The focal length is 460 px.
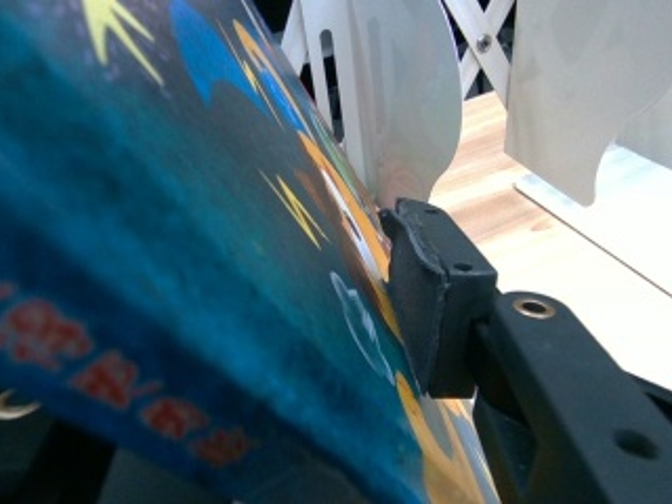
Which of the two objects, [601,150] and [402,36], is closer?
[402,36]

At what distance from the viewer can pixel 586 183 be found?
25.8 cm

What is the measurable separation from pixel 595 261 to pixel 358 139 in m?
0.15

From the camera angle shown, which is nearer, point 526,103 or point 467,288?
point 467,288

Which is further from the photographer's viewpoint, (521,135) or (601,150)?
(521,135)

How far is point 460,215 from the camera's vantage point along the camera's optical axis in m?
0.30

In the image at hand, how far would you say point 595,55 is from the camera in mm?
221

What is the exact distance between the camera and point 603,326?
0.22 m

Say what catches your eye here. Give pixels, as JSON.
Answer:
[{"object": "book", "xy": [129, 240]}]

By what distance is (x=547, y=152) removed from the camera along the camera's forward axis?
0.898ft

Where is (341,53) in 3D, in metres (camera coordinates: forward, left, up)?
(0.232, -0.002, 0.101)

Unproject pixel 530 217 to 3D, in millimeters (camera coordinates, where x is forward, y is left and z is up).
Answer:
(285, -119, 21)

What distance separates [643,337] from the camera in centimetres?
21.0

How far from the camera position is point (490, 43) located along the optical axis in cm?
26.6

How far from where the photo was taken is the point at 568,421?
0.182 ft

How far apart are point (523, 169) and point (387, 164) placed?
119 millimetres

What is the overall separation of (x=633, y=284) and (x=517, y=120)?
0.384 feet

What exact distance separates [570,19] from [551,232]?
0.366 ft
